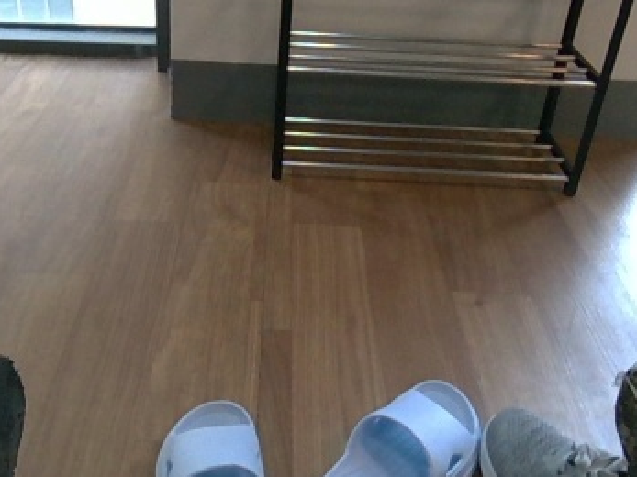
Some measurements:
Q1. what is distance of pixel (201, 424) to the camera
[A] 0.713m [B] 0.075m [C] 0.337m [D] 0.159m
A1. A

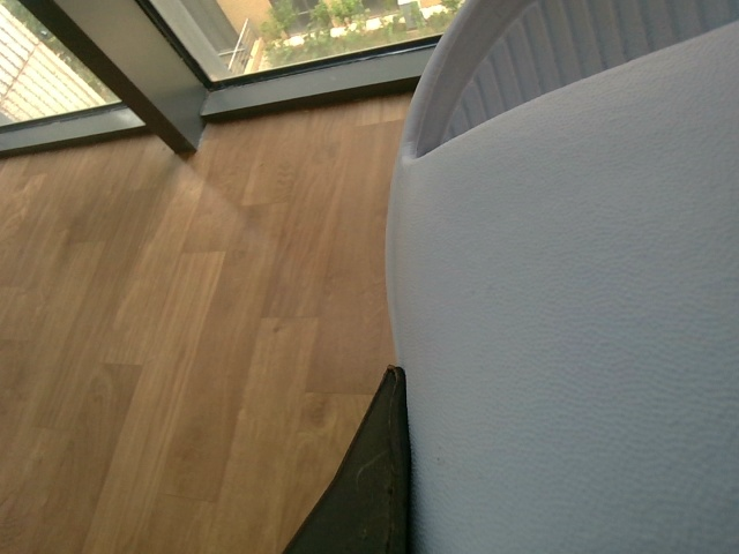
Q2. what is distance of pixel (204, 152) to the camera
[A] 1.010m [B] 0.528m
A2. A

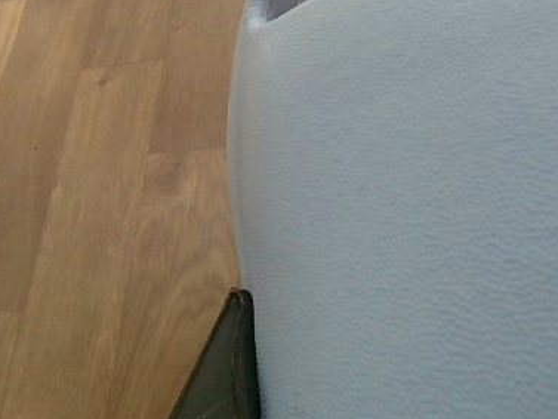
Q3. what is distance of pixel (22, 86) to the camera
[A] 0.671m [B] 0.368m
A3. A

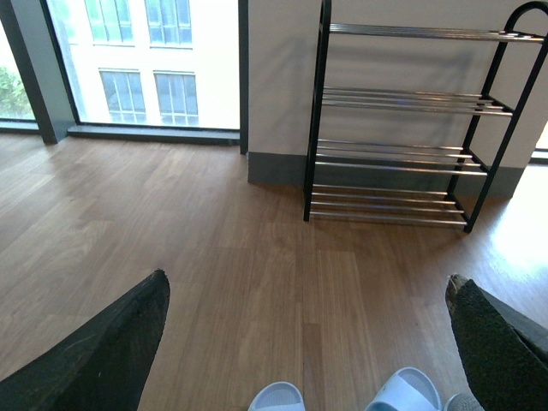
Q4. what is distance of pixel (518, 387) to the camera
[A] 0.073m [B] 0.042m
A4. A

